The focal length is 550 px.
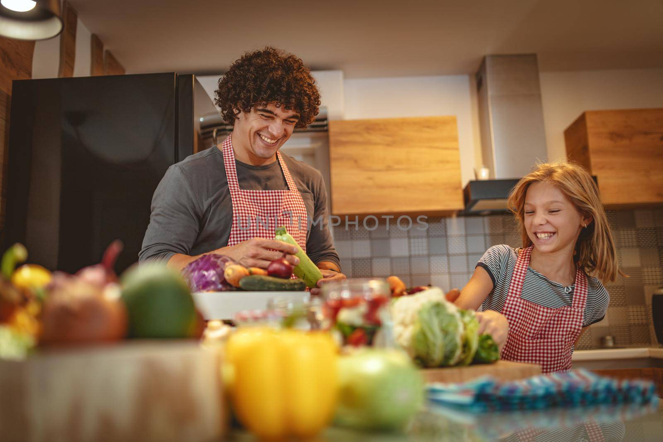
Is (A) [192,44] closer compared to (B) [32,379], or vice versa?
(B) [32,379]

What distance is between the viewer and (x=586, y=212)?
5.66ft

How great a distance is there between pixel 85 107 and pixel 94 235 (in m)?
0.51

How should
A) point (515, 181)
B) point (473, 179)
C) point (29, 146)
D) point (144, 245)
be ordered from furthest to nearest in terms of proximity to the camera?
point (473, 179)
point (515, 181)
point (29, 146)
point (144, 245)

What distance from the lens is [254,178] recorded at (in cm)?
163

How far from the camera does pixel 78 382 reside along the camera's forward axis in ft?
1.22

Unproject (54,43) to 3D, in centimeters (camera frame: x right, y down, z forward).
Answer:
(-128, -82, 254)

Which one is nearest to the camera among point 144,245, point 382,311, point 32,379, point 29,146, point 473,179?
point 32,379

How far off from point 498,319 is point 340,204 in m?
2.26

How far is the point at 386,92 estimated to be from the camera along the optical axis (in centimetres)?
358

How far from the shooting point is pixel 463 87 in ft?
11.7

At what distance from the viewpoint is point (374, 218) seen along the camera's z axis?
3381 millimetres

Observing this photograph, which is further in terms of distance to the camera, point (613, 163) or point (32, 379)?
point (613, 163)

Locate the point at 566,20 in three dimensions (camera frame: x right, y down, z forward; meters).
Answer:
(1.27, -1.08, 2.95)

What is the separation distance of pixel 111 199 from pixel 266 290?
1.41m

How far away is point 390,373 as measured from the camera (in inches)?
18.3

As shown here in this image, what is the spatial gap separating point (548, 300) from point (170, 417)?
1.43m

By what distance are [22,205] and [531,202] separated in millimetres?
1892

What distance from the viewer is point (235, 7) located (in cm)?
269

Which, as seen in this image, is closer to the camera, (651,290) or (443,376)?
(443,376)

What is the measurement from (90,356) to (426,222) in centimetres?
316

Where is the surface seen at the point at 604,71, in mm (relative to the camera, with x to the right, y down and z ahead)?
(1808, -992, 3613)

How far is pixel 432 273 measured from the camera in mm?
3400
